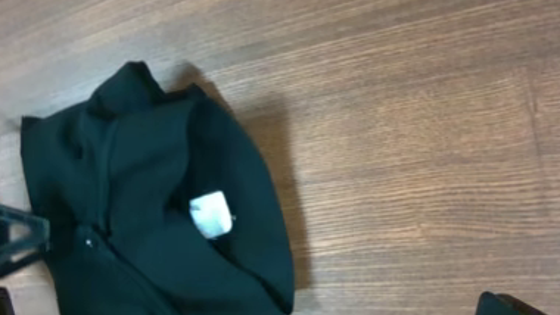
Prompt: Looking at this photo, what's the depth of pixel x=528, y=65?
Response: The depth is 30.1 centimetres.

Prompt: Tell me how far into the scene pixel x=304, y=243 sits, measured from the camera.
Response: That's 35.2 centimetres.

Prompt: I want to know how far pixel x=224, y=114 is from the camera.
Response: Pixel x=224, y=114 sits about 34.3 centimetres away.

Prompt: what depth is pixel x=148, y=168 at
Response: Close to 33.7 centimetres.

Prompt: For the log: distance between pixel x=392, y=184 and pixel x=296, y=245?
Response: Roughly 8.2 centimetres in a straight line.

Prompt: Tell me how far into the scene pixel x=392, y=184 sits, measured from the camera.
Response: Pixel x=392, y=184 sits about 33.0 centimetres away.

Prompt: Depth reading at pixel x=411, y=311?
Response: About 32.6 centimetres from the camera.

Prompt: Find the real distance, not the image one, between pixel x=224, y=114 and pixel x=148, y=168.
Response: My estimate is 6.7 centimetres.

